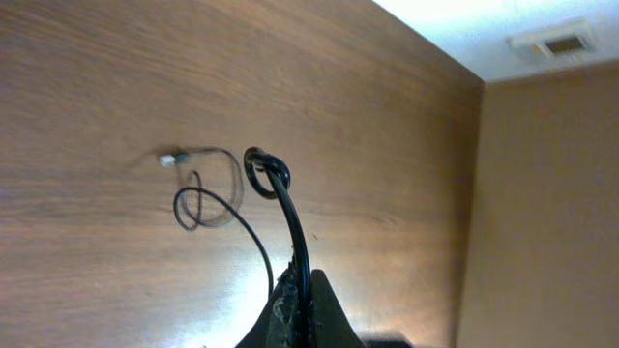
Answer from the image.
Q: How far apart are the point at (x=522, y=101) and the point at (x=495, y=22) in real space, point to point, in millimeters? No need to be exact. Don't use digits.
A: three hundred thirty millimetres
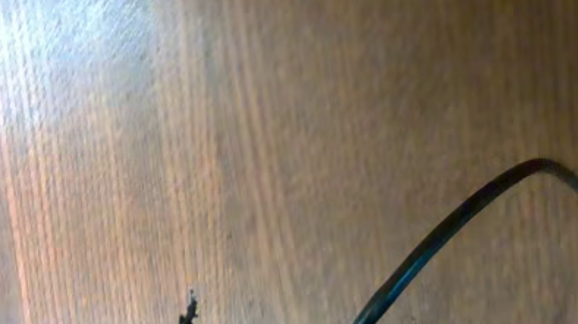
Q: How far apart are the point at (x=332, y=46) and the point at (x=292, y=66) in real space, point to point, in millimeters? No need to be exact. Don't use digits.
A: thirteen millimetres
